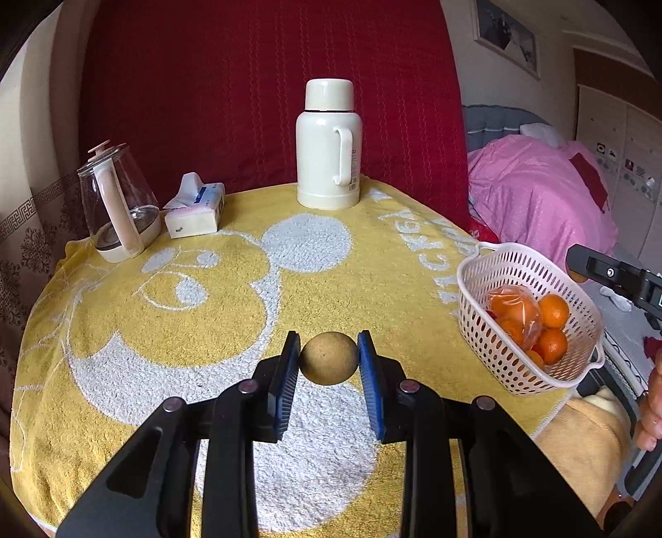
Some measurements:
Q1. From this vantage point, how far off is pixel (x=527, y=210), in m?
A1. 0.856 metres

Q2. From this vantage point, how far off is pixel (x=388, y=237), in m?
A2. 0.381 metres

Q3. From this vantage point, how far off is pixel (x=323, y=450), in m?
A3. 0.155 metres

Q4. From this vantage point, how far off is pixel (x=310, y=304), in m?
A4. 0.274 metres

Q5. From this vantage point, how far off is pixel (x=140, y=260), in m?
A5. 0.334 metres

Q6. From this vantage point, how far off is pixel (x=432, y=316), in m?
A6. 0.259 metres

